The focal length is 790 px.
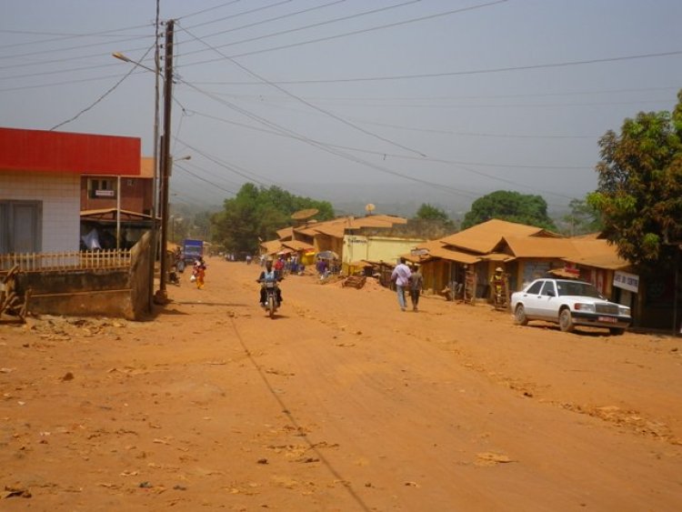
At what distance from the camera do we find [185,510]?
6492mm

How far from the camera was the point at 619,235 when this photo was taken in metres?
25.5

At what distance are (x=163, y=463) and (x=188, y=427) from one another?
1622 mm

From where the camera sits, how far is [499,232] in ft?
143

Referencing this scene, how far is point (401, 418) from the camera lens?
10414 mm

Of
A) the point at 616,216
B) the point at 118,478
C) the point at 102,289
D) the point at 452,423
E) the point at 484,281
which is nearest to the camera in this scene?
the point at 118,478

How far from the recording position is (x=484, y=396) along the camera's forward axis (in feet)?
40.0

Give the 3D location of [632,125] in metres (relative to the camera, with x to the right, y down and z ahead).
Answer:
(9.25, -4.15, 25.05)

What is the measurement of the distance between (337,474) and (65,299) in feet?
42.5

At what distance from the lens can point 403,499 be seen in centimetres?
705

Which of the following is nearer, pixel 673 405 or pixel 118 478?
pixel 118 478

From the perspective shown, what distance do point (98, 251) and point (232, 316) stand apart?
4.75 m

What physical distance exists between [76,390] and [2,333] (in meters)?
5.68

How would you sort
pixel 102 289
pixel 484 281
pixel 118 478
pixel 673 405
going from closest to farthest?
pixel 118 478 < pixel 673 405 < pixel 102 289 < pixel 484 281

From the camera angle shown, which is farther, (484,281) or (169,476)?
(484,281)

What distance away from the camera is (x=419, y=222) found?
7200 cm

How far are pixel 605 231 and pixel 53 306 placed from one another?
18.1m

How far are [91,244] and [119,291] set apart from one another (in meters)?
10.4

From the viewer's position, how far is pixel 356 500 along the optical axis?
6.99 meters

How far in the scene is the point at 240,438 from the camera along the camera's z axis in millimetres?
9117

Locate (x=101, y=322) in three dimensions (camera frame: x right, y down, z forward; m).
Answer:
(-5.75, 1.59, 18.95)

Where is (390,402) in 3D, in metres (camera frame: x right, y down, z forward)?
(0.72, 2.12, 11.45)

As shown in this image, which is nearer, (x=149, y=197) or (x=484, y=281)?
(x=484, y=281)
